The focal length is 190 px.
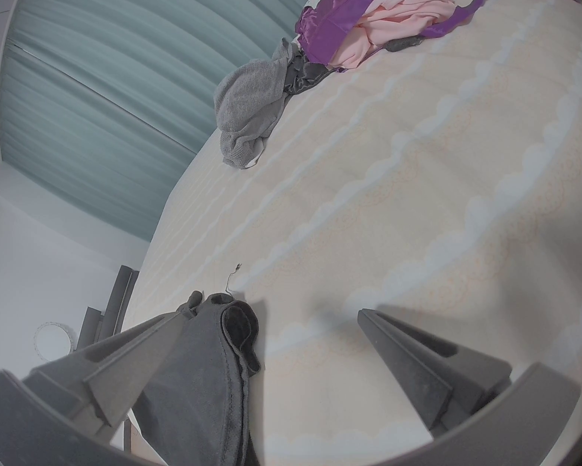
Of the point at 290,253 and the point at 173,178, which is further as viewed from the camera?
the point at 173,178

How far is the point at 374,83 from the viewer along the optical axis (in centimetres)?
17.7

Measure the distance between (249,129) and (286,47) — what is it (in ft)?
0.715

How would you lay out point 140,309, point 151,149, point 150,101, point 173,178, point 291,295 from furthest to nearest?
point 173,178 > point 151,149 > point 150,101 > point 140,309 > point 291,295

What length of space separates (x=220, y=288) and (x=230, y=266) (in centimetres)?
3.0

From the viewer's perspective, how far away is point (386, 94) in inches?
6.26

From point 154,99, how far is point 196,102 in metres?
0.345

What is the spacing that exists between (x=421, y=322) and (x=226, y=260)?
218 millimetres

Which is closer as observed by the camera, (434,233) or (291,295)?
(434,233)

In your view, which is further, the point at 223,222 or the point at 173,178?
the point at 173,178

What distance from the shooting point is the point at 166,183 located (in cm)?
164.1

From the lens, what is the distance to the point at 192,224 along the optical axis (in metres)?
0.432

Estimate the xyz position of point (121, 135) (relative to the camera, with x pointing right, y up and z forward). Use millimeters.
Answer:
(-1447, 833, 1147)

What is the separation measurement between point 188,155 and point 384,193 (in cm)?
177.6

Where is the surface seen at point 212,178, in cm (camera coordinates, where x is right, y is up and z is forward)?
(-21.1, 14.8, 48.2)

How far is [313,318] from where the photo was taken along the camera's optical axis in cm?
13.0

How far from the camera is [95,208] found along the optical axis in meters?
1.626

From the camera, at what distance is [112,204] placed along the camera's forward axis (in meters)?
1.652

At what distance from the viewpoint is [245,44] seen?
3.011 feet

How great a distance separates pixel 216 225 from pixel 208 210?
89 mm

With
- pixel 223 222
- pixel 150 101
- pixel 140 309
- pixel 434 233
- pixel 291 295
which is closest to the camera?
pixel 434 233

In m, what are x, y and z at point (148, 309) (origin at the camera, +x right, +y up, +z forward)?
(-0.409, -0.233, 0.454)

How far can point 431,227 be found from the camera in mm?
99
